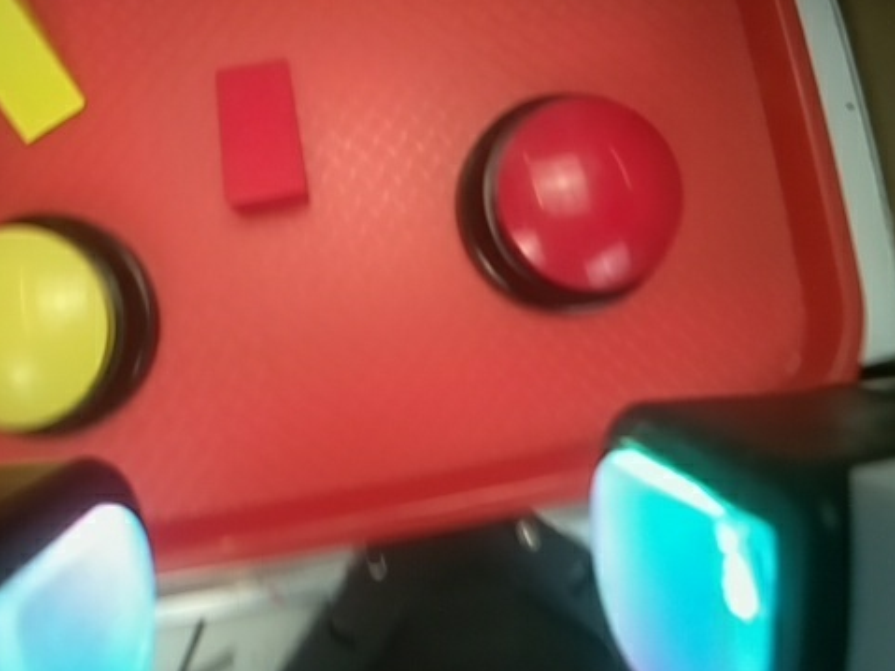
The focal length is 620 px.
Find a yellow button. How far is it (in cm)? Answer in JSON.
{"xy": [15, 326], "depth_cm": 21.0}
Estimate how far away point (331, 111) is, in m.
0.25
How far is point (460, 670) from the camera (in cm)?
20.0
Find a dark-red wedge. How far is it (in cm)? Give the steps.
Pixel: (262, 135)
Edges: (221, 143), (299, 131)
Apparent size = sqrt((299 - 221)^2 + (143 - 131)^2) = 79 px
True size ≈ 2.9 cm
Depth = focal length * true size / apparent size = 620 * 2.9 / 79 = 22.8 cm
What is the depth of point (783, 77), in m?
0.26
